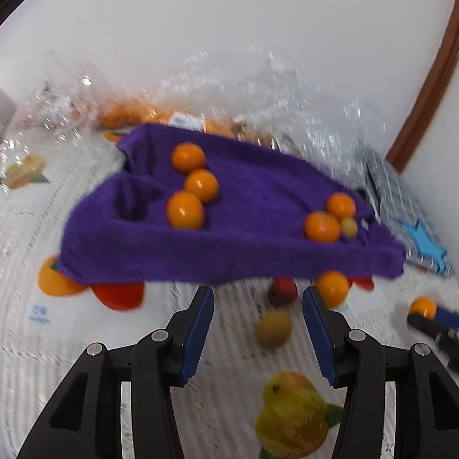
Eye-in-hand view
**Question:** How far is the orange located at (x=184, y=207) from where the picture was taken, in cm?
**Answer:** 17.4

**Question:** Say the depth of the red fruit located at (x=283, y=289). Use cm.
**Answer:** 16.8

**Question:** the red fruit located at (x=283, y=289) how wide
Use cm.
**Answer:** 2.2

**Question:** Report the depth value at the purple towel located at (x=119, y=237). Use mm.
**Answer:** 126

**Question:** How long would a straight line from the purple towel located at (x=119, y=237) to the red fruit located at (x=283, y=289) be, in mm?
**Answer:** 121

